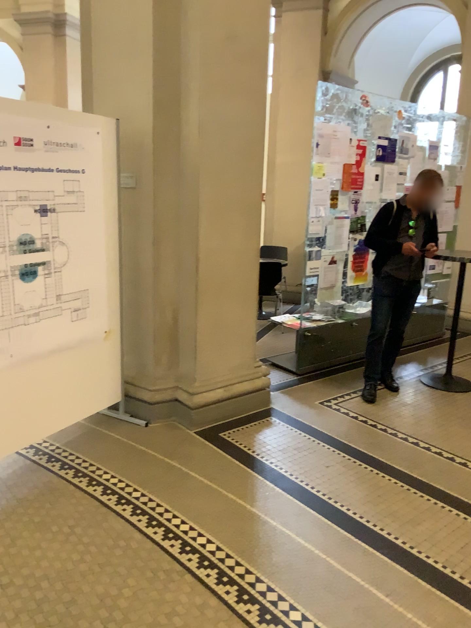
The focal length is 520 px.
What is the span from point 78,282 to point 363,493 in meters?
1.97

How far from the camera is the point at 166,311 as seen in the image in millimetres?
3500

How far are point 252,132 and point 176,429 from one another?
199cm

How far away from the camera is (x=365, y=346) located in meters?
4.65

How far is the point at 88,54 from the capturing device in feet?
11.5

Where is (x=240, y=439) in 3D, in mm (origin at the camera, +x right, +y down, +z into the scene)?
(25, 814, 3340)

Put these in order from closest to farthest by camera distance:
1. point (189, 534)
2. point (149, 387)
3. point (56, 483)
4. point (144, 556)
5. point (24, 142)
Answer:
point (144, 556) → point (189, 534) → point (24, 142) → point (56, 483) → point (149, 387)

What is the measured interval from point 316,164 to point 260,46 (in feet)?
3.84

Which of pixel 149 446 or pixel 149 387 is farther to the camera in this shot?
pixel 149 387

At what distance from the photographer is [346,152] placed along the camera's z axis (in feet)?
14.4

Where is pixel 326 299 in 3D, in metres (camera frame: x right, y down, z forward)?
(0.79, -0.11, 4.59)

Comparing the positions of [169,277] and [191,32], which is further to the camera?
[169,277]

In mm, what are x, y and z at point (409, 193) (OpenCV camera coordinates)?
(1346, -920, 4047)

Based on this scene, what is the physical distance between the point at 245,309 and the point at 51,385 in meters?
1.39

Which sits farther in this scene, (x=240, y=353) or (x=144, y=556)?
(x=240, y=353)

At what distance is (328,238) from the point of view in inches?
176

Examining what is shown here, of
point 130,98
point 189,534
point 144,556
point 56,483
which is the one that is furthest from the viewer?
point 130,98

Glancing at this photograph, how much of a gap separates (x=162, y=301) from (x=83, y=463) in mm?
1131

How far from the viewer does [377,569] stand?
2.20 meters

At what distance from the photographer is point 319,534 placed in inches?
94.8

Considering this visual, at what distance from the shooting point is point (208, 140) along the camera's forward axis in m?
3.20

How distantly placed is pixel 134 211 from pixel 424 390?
2732mm

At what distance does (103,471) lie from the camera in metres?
2.88
